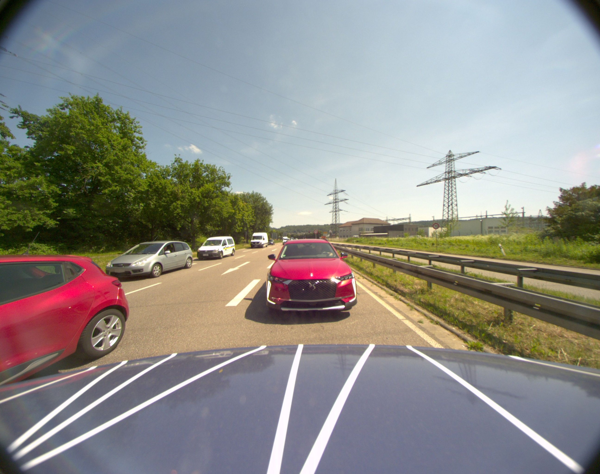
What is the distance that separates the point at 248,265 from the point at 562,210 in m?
29.9

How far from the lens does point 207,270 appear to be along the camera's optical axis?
37.4ft

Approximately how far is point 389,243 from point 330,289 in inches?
1601

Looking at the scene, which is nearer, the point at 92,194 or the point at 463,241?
the point at 92,194

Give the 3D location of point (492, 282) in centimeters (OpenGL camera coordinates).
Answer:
(642, -142, -706)

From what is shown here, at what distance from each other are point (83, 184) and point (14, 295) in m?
22.5

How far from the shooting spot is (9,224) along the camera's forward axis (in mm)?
13773

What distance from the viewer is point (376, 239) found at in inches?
1970

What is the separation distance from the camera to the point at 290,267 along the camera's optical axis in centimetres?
469

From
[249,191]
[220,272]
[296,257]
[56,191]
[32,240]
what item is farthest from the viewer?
[249,191]

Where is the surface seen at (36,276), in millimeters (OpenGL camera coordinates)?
(-2993, -417, -2380)

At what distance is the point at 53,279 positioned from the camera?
2541 mm

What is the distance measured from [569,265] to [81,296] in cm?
2078

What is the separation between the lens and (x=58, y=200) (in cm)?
1741

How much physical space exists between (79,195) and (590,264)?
37.6m

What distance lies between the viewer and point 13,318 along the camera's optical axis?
238cm

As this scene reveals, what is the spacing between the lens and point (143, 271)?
838 cm

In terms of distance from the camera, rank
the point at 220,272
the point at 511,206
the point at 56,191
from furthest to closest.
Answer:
the point at 511,206
the point at 56,191
the point at 220,272

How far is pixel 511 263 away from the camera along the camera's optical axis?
571 inches

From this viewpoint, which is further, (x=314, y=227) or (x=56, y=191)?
(x=314, y=227)

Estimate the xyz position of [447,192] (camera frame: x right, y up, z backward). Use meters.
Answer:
(37.81, 12.00, -54.62)

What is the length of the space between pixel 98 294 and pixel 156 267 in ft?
23.2

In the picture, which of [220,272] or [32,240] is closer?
[220,272]
